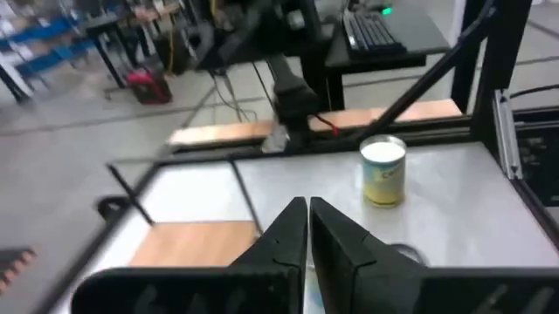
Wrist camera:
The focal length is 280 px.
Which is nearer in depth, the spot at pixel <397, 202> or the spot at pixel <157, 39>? The spot at pixel <397, 202> is closest.
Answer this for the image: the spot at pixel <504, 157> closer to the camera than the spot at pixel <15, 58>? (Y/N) Y.
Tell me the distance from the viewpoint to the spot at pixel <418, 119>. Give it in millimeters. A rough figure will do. Roughly 636 millimeters.
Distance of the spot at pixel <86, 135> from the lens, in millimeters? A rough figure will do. Roughly 3237 millimeters from the viewpoint.
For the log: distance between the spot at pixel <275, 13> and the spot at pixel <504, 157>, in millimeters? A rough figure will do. I get 446 millimeters.
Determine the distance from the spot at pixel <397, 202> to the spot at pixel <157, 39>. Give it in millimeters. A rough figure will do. roughly 4410 millimeters
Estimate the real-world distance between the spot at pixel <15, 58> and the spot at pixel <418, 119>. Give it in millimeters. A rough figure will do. About 6285 millimeters.
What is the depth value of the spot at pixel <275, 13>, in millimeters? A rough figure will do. Around 312 millimeters.
